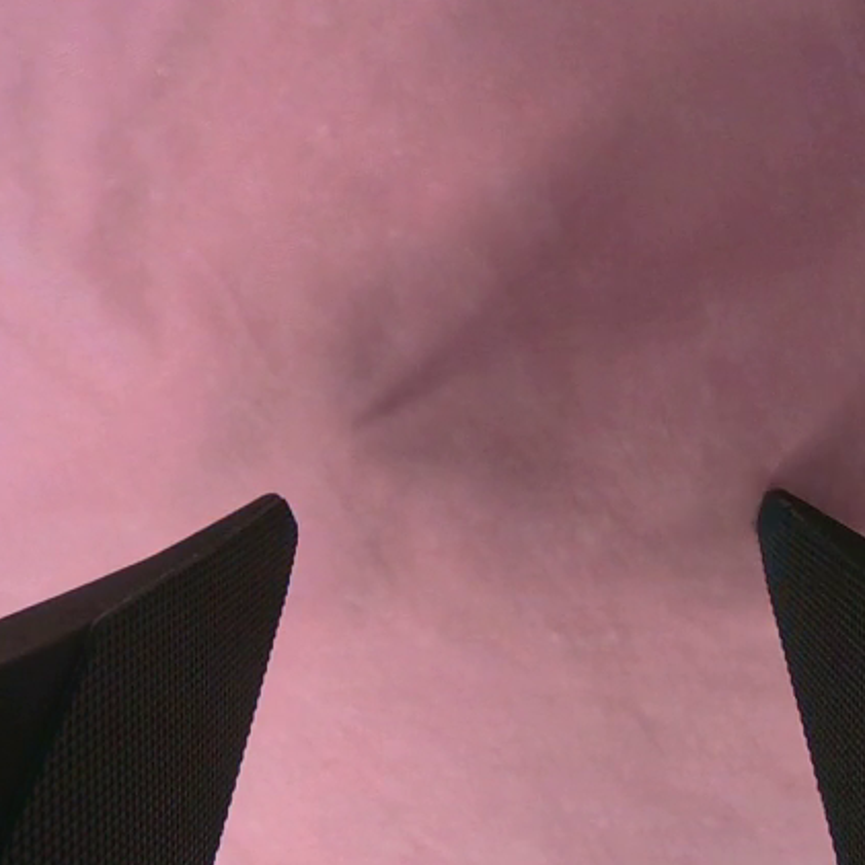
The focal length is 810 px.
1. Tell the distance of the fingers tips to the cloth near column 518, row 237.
5.0 centimetres.
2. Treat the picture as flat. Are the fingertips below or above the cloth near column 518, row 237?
Below.
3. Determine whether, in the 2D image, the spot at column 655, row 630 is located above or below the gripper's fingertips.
Below.
